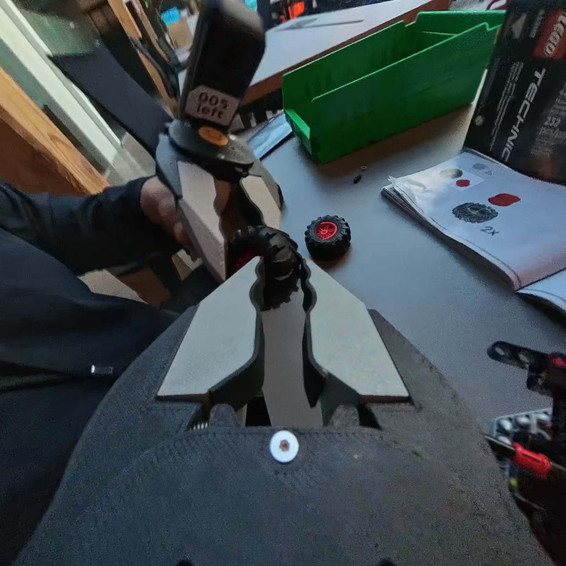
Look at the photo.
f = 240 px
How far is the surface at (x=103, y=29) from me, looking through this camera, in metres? Its depth is about 4.466 m.
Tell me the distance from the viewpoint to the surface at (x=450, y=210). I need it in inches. The camera is 10.5 in from the surface at (x=450, y=210).
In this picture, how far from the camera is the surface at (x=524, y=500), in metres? Depth: 0.101 m.
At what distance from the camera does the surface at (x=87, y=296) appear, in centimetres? That's 26.9 cm.
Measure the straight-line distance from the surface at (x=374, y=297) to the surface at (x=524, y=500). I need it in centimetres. Just about 15.9 cm.
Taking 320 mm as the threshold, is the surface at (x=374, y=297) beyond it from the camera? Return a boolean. False
